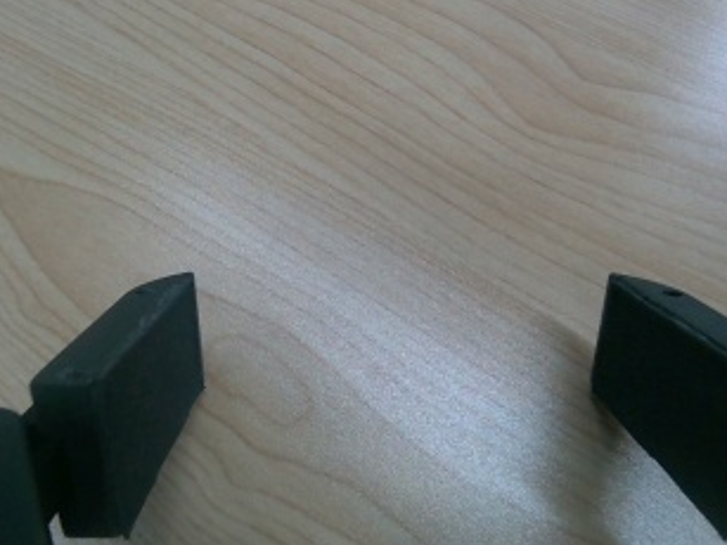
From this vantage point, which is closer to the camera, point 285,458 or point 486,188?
point 285,458

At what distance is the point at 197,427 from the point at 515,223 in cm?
8.2

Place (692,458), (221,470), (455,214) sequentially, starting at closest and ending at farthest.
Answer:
(692,458)
(221,470)
(455,214)

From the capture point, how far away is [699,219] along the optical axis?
12.3cm

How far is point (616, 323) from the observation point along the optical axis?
84mm

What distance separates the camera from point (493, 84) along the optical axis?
0.473ft

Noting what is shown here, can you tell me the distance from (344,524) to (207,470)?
0.088 ft

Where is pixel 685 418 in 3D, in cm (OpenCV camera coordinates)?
(4.4, 2.0, 7.2)

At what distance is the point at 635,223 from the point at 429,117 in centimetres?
5.7

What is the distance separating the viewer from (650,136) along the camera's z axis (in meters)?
0.136

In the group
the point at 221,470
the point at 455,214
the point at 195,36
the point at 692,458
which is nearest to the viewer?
the point at 692,458

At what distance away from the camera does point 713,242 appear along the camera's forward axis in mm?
120

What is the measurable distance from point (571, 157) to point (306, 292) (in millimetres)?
76

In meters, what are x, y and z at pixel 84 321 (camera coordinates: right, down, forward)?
(-0.059, 0.010, 0.108)

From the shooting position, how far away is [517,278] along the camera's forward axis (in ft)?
0.376

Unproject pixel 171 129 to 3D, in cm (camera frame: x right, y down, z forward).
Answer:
(-5.1, -3.8, 13.4)

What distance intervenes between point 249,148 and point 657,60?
11.9cm

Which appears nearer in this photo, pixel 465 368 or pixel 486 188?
pixel 465 368

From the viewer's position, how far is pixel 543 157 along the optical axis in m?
0.131

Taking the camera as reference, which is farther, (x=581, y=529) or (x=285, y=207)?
(x=285, y=207)

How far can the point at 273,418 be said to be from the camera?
99 mm

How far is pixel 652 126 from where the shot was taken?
13.7 centimetres

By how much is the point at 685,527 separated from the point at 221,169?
122mm
